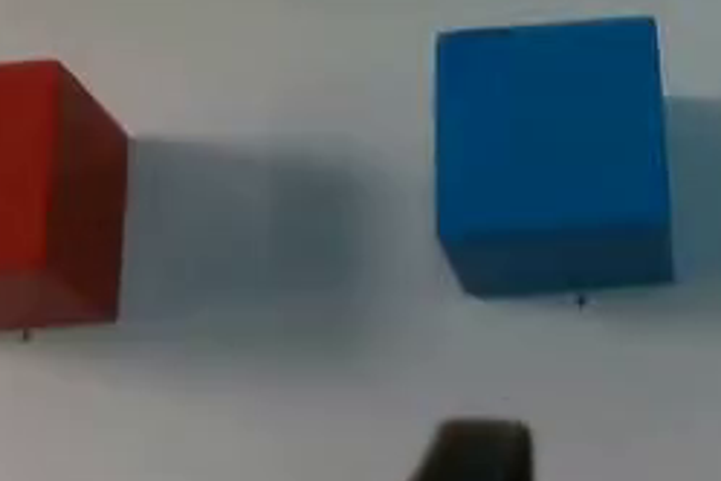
Question: How wide is the blue cube located at (548, 111), for grasping purposes? Use cm. Digits only.
Answer: 4.9

Question: What's the z-distance of the blue cube located at (548, 111) from the camera? Use cm. Digits only.
Answer: 38.6

